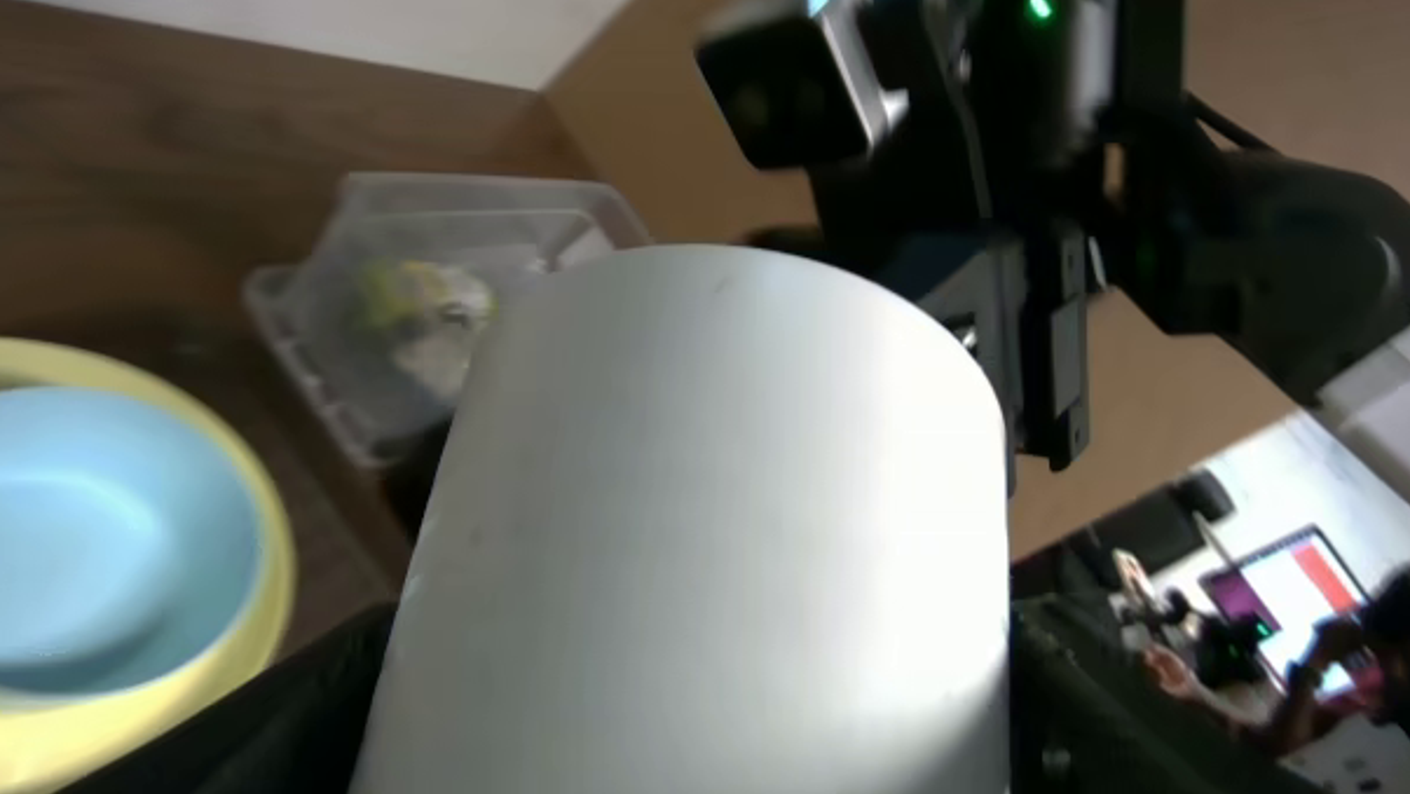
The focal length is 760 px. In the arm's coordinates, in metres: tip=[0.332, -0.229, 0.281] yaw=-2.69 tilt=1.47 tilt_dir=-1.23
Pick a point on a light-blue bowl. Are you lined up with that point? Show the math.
Light-blue bowl: at (94, 507)
Spot straight below the gripper: (684, 647)
Error right in the image ≈ -0.068 m
Error up in the image ≈ 0.169 m
Image right, in the arm's axes = (cos(yaw), sin(yaw)) = (cos(-2.69), sin(-2.69)) = (-0.900, -0.436)
Image up, in the arm's axes = (-sin(yaw), cos(yaw)) = (0.436, -0.900)
Move = error right * image right + error up * image up = -0.068 * (-0.900, -0.436) + 0.169 * (0.436, -0.900) = (0.135, -0.122) m
Target = tip + move = (0.332, -0.229) + (0.135, -0.122) = (0.467, -0.351) m
Length of the move = sqrt(0.135^2 + (-0.122)^2) = 0.182 m
Lined up (within 0.02 m)? 0.182 >= 0.02, so no
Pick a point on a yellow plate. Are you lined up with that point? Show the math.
Yellow plate: at (17, 750)
Spot straight below the gripper: (684, 647)
Error right in the image ≈ -0.034 m
Error up in the image ≈ 0.076 m (as if seen from straight overhead; perspective puts the point's pixel below the landing spot)
Image right, in the arm's axes = (cos(yaw), sin(yaw)) = (cos(-2.69), sin(-2.69)) = (-0.900, -0.436)
Image up, in the arm's axes = (-sin(yaw), cos(yaw)) = (0.436, -0.900)
Move = error right * image right + error up * image up = -0.034 * (-0.900, -0.436) + 0.076 * (0.436, -0.900) = (0.064, -0.054) m
Target = tip + move = (0.332, -0.229) + (0.064, -0.054) = (0.396, -0.283) m
Length of the move = sqrt(0.064^2 + (-0.054)^2) = 0.084 m
Lined up (within 0.02 m)? 0.084 >= 0.02, so no
